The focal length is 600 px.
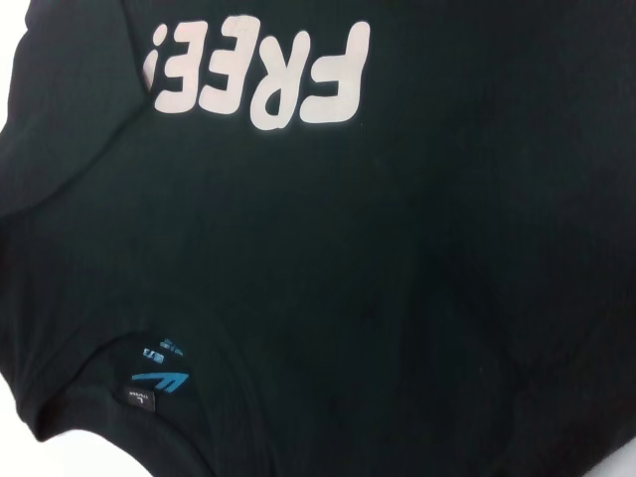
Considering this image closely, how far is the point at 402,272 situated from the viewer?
0.247m

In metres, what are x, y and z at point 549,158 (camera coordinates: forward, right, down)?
(0.221, 0.082, -0.030)

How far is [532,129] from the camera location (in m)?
0.227

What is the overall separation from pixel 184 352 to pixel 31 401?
0.431 feet

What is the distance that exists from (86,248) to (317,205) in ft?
0.584

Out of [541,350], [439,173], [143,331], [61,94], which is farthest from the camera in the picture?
[61,94]

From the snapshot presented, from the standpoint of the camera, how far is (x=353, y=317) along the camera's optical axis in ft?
0.842

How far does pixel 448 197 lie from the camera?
24.2 cm

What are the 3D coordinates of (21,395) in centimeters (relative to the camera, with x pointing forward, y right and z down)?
(38.3, -19.0, 9.8)

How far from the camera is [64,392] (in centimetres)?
35.9

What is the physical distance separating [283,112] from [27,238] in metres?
0.229

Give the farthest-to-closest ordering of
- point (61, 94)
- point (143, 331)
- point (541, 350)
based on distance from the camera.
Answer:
point (61, 94) → point (143, 331) → point (541, 350)

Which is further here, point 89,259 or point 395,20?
point 89,259

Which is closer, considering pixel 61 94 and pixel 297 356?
pixel 297 356

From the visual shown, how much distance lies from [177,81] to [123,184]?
0.071 meters

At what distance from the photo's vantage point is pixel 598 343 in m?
0.199

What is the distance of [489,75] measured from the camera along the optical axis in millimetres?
242

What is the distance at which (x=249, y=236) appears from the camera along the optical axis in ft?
0.991

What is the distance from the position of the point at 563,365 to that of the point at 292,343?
11.7cm

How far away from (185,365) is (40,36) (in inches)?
12.29

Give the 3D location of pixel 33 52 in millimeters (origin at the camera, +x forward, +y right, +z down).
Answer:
(471, -225, -146)

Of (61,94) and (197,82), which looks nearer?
(197,82)

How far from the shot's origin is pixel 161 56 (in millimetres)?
378
